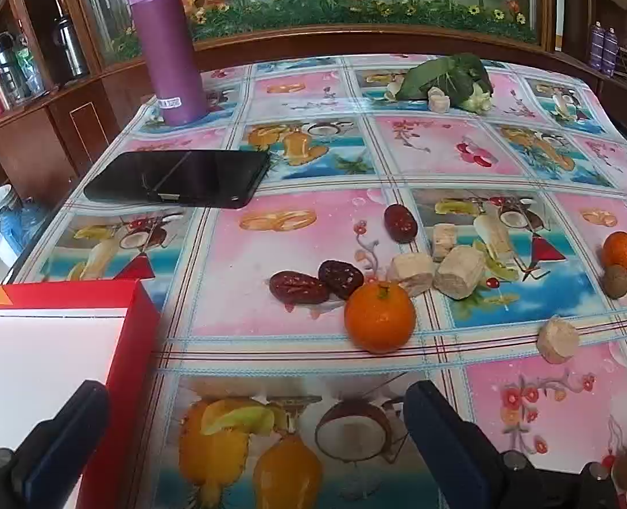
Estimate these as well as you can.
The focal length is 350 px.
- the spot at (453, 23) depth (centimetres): 104.7
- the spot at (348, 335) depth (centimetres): 17.8
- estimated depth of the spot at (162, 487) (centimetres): 11.9
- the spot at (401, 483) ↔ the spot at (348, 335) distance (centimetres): 8.0
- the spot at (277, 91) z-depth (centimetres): 45.6
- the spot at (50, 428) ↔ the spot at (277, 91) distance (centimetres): 47.9
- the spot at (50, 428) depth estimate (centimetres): 6.4
